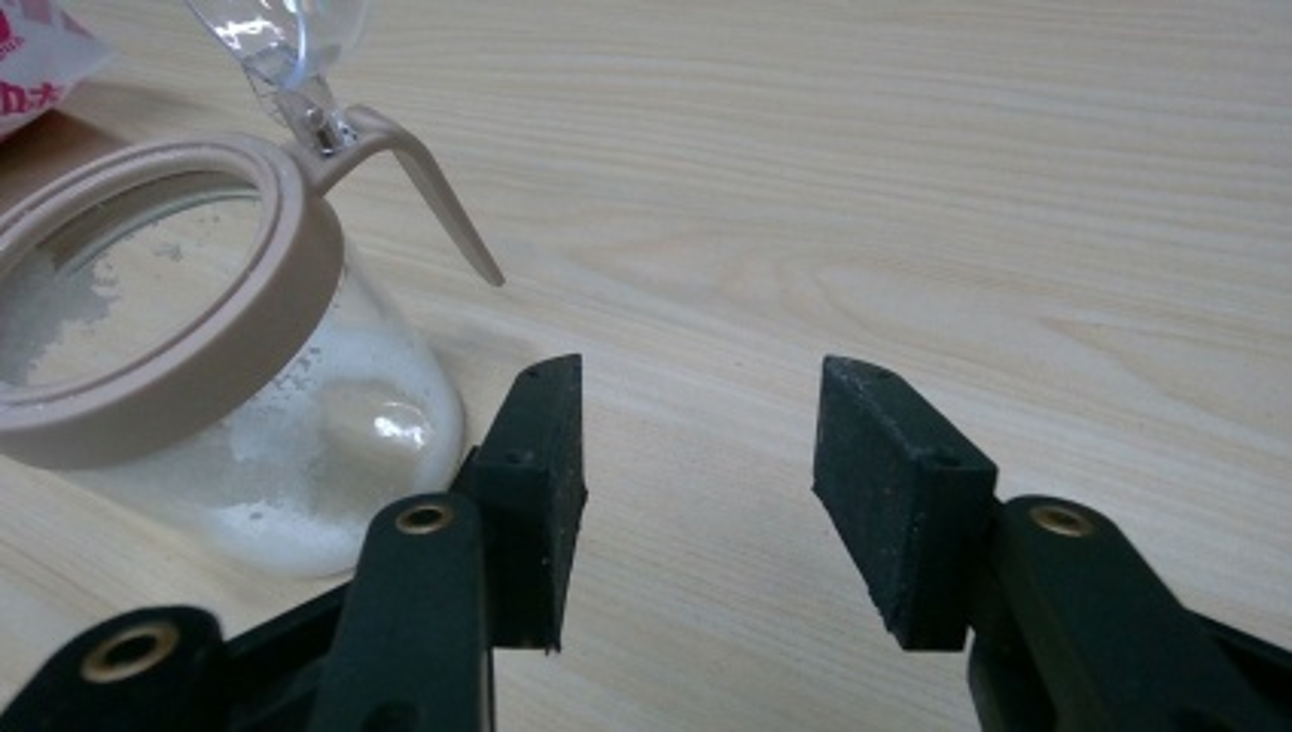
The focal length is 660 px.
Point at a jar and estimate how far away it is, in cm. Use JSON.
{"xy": [227, 388], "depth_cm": 12.0}
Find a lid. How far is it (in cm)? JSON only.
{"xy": [172, 254], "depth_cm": 17.1}
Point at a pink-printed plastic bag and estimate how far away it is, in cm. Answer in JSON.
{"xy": [50, 53], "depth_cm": 29.6}
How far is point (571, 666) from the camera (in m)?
0.164
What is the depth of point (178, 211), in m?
0.163
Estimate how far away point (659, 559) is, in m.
0.176
